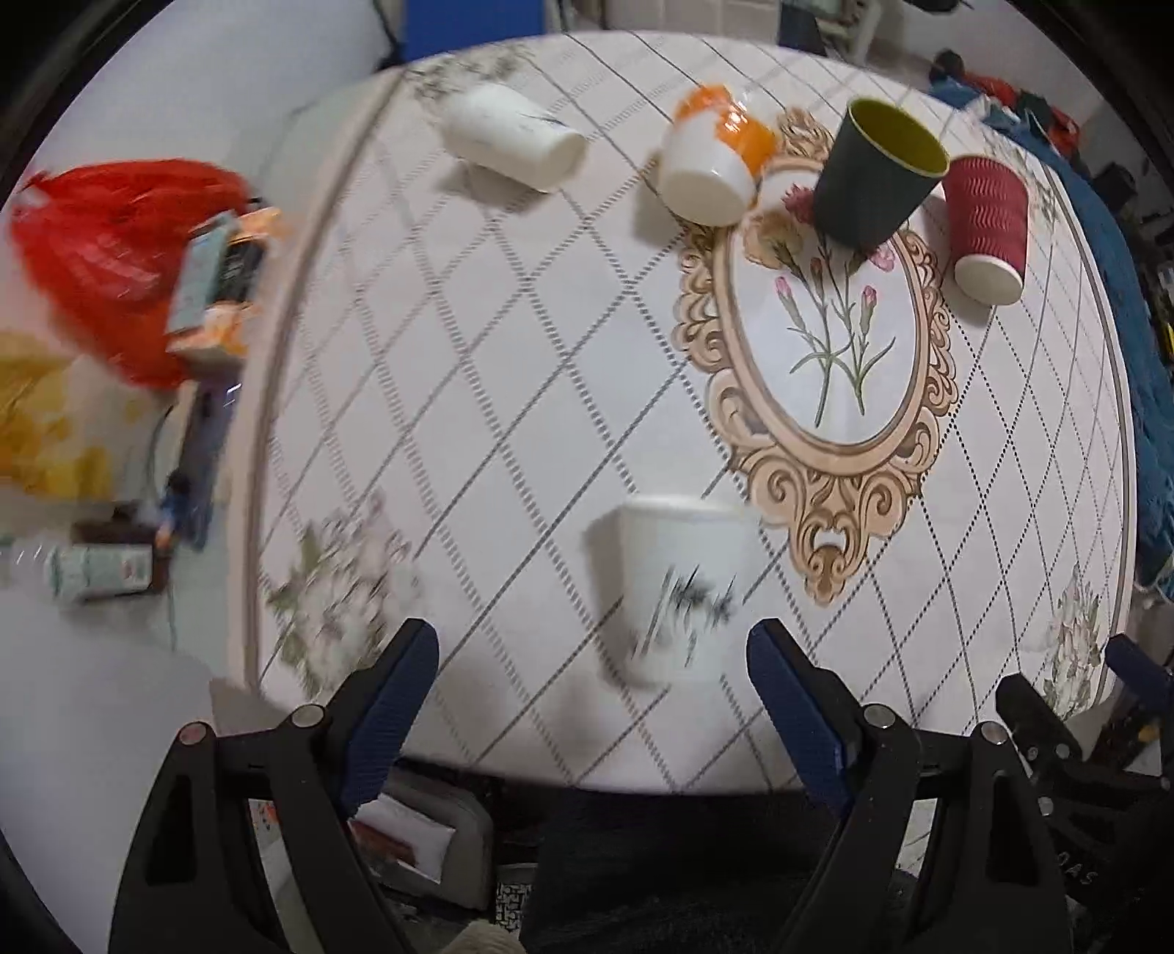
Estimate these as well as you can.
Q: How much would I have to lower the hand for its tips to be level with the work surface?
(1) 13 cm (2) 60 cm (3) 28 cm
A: (1) 13 cm
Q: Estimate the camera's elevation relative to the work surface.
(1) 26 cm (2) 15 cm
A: (1) 26 cm
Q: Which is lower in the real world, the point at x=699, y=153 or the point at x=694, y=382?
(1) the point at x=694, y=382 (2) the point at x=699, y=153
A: (1) the point at x=694, y=382
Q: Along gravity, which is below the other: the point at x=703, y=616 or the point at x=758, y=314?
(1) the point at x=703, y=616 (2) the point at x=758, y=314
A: (2) the point at x=758, y=314
